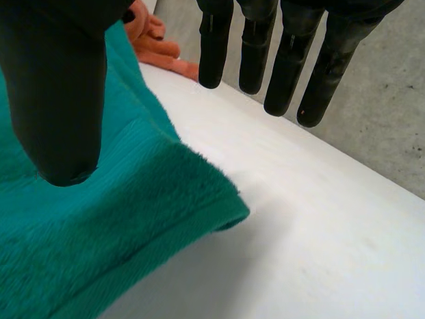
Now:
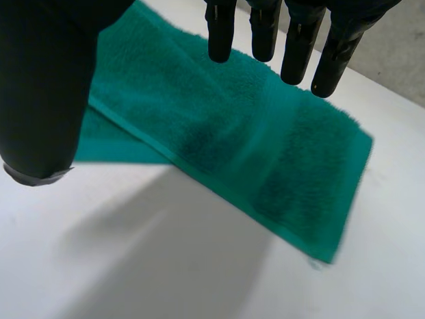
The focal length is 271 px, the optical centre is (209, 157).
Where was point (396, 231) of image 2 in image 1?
out of view
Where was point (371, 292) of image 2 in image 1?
out of view
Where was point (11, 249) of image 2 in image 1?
out of view
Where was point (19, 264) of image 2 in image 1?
out of view
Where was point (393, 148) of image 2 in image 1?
out of view
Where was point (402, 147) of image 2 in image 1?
out of view
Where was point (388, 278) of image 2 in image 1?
out of view
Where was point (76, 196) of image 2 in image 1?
out of view
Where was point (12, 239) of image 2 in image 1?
out of view
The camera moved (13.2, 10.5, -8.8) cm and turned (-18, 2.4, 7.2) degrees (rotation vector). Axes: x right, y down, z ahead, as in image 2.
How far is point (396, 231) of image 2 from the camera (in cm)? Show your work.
In image 1: out of view, so can't triangulate
Depth by eye ≈ 23.1 cm
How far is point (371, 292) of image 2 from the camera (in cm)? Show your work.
In image 1: out of view, so can't triangulate
Depth by eye ≈ 17.9 cm
